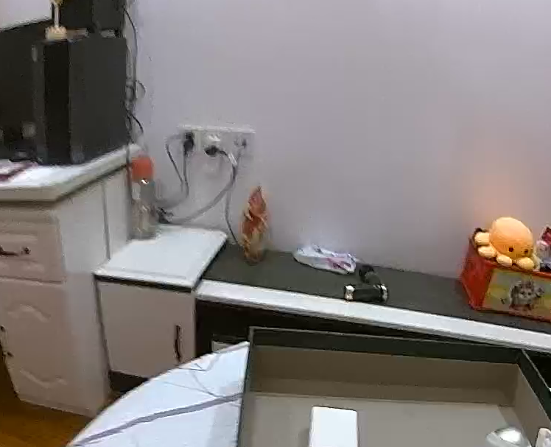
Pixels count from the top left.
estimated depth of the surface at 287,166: 1439 millimeters
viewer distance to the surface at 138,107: 1444 millimeters
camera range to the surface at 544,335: 1143 millimeters
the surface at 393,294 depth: 1281 millimeters
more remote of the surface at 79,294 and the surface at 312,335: the surface at 79,294
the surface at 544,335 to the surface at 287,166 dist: 940 millimeters
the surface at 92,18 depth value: 1102 millimeters
